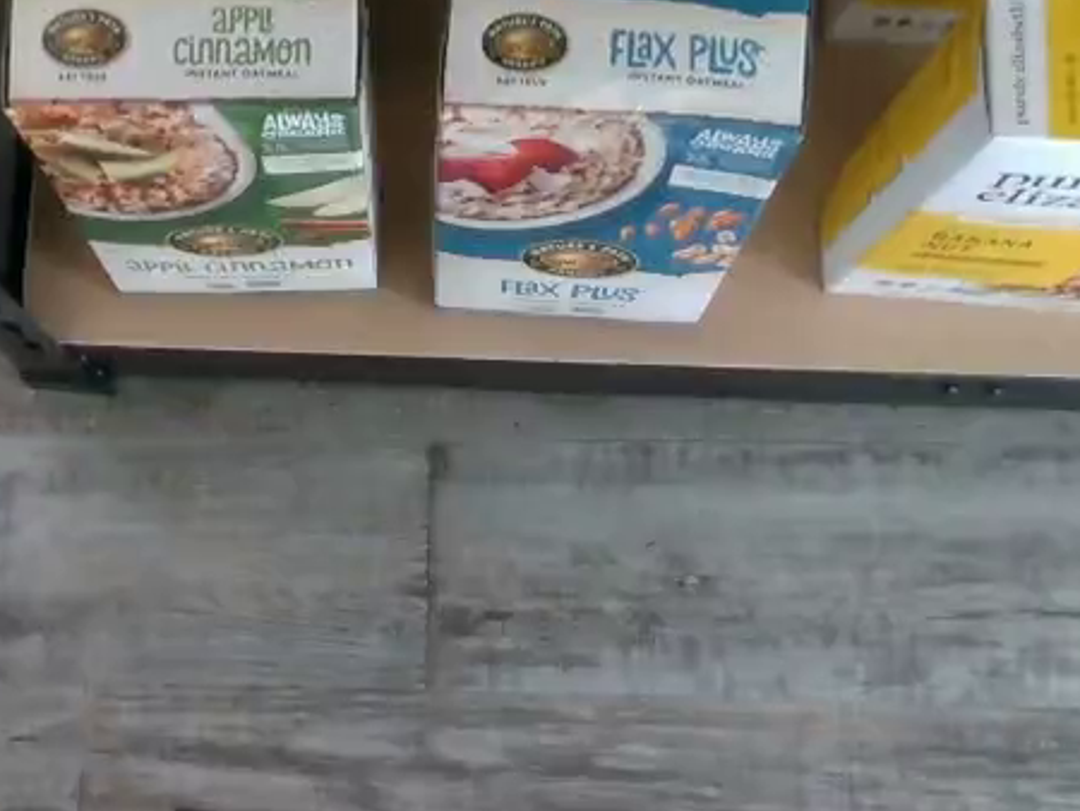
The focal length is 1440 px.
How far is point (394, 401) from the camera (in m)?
0.772
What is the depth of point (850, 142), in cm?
69.6
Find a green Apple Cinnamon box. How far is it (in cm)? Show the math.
Position in the image: (186, 75)
Endpoints: (10, 116), (366, 116)
Span in the image = 366 - 10 = 356 px
Real span ≈ 12.4 cm
Depth = focal length × real span / span in the image = 1440 × 12.4 / 356 = 50.2 cm
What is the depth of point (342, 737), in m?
0.748
